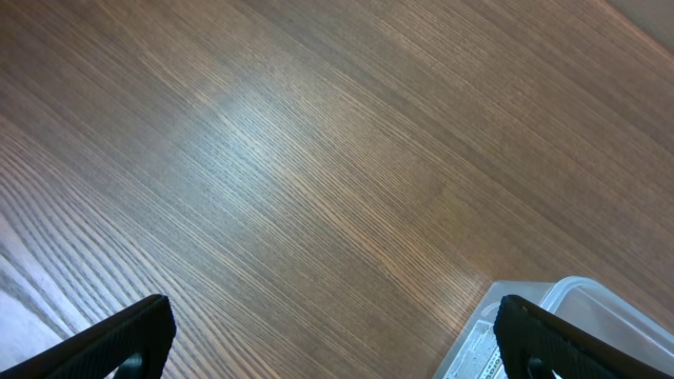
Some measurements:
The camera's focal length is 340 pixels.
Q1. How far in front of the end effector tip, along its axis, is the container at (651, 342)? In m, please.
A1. That'd be 0.140 m.

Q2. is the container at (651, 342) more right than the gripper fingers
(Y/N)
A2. Y

